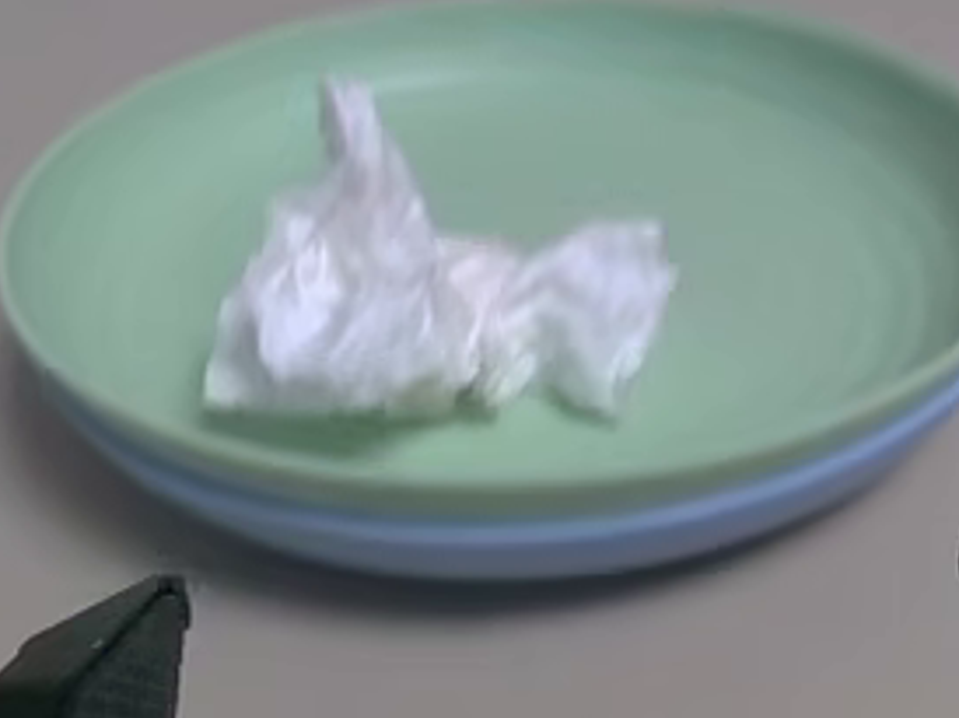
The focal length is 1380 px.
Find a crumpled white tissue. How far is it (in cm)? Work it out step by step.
Pixel: (428, 302)
Endpoints: (268, 239), (618, 401)
Apparent span = √((618 − 268)² + (401 − 239)²) = 386 px
True span ≈ 6.9 cm
Distance from the camera = focal length × true span / apparent span = 1380 × 6.9 / 386 = 24.7 cm
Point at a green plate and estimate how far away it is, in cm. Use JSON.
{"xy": [775, 187], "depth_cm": 30.8}
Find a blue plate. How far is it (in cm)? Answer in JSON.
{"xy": [530, 541], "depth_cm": 21.2}
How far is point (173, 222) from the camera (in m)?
0.311
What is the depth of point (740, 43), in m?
0.325
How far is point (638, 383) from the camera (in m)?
0.263
